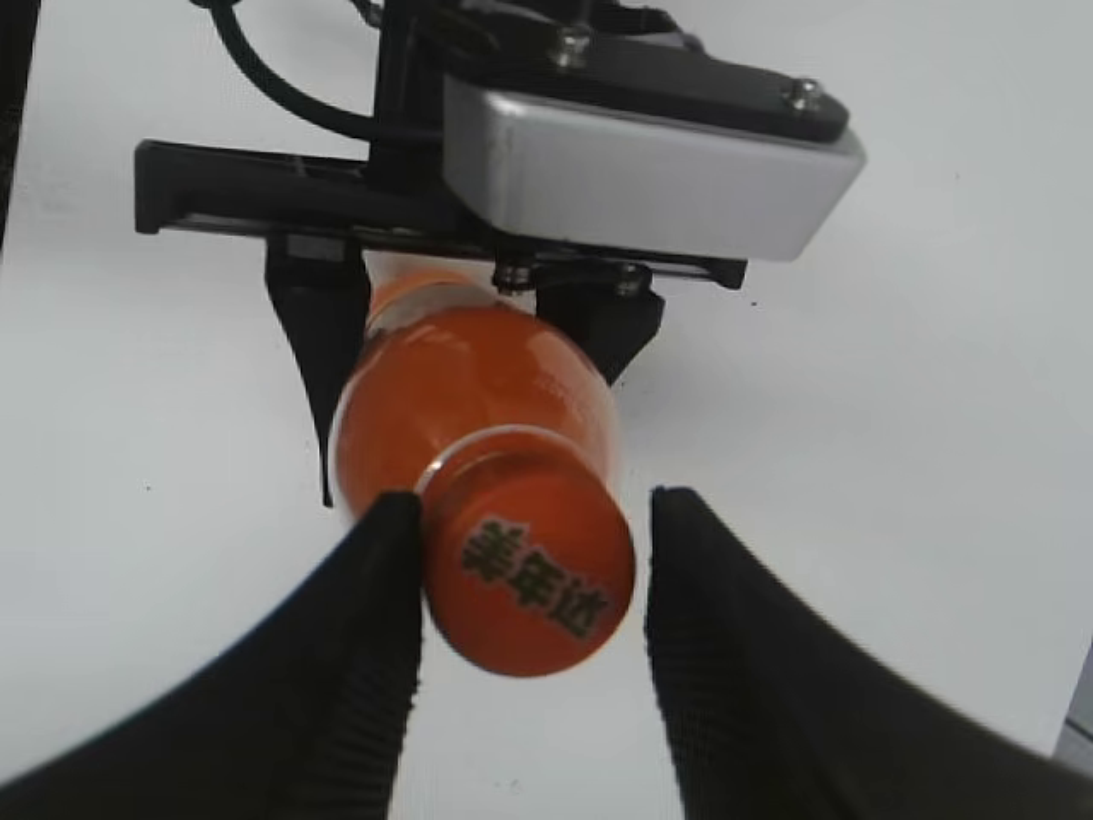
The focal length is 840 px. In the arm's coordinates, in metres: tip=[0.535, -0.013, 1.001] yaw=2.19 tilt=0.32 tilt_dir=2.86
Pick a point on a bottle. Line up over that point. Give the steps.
Bottle: at (472, 409)
Where the gripper would land: (542, 554)
Error right in the picture ≈ -0.004 m
Error up in the picture ≈ 0.015 m
Picture right, in the arm's axes = (cos(yaw), sin(yaw)) = (cos(2.19), sin(2.19)) = (-0.580, 0.814)
Picture up, in the arm's axes = (-sin(yaw), cos(yaw)) = (-0.814, -0.580)
Move = error right × picture right + error up × picture up = -0.004 × (-0.580, 0.814) + 0.015 × (-0.814, -0.580) = (-0.010, -0.012) m
Goal = tip + move = (0.535, -0.013) + (-0.010, -0.012) = (0.525, -0.025) m
Distance to move = √((-0.010)² + (-0.012)²) = 0.016 m
Already lined up (within 0.02 m)? 0.016 < 0.02, so yes
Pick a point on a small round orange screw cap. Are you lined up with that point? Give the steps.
Small round orange screw cap: at (530, 550)
Where the gripper would land: (542, 554)
Error right in the picture ≈ -0.004 m
Error up in the picture ≈ 0.007 m
Picture right, in the arm's axes = (cos(yaw), sin(yaw)) = (cos(2.19), sin(2.19)) = (-0.580, 0.814)
Picture up, in the arm's axes = (-sin(yaw), cos(yaw)) = (-0.814, -0.580)
Move = error right × picture right + error up × picture up = -0.004 × (-0.580, 0.814) + 0.007 × (-0.814, -0.580) = (-0.003, -0.007) m
Goal = tip + move = (0.535, -0.013) + (-0.003, -0.007) = (0.532, -0.020) m
Distance to move = √((-0.003)² + (-0.007)²) = 0.008 m
Lined up (within 0.02 m)? 0.008 < 0.02, so yes
